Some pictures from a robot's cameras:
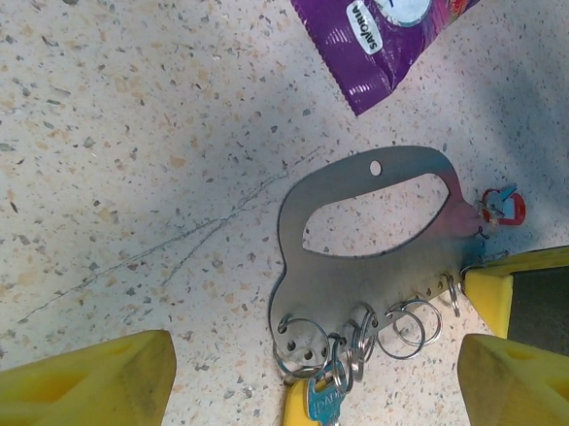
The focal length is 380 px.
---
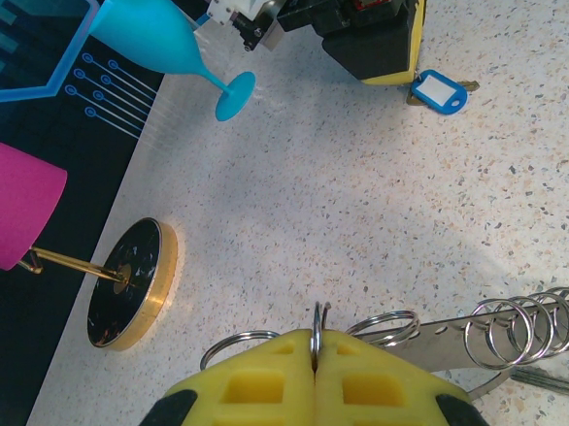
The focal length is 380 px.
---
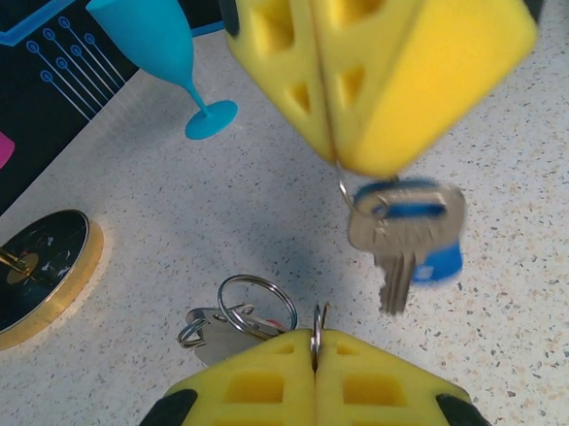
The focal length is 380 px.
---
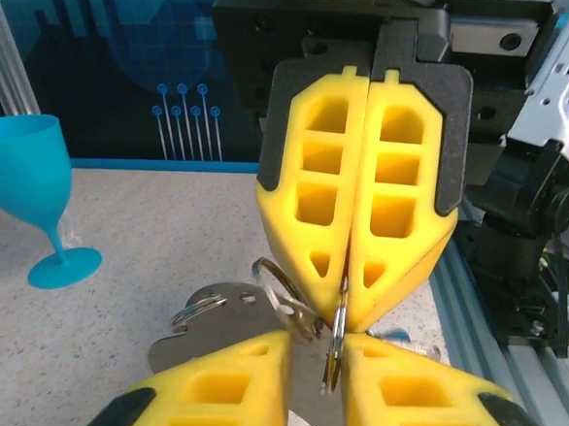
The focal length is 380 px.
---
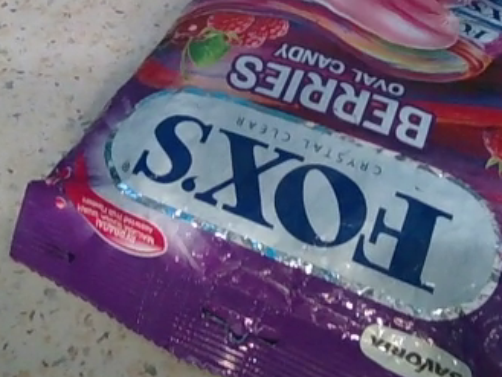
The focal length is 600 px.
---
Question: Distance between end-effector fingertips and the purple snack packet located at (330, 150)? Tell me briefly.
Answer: Around 65 mm, I'd say.

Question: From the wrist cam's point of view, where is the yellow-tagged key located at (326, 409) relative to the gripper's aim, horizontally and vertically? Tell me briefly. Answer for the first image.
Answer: 5 mm right and 73 mm down, then it's aligned.

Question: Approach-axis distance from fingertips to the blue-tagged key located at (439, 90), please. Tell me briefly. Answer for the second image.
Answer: Roughly 206 mm.

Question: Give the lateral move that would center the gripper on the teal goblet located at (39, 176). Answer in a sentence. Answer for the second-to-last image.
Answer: It comes to 256 mm left.

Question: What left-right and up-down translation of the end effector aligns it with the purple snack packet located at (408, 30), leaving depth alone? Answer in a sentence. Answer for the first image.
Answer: Shift 42 mm right and 69 mm up.

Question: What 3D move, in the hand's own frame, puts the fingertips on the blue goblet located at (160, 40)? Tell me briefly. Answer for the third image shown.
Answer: Estimate: 157 mm left, 57 mm up and 340 mm forward.

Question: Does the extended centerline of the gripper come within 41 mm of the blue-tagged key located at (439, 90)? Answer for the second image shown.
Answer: No.

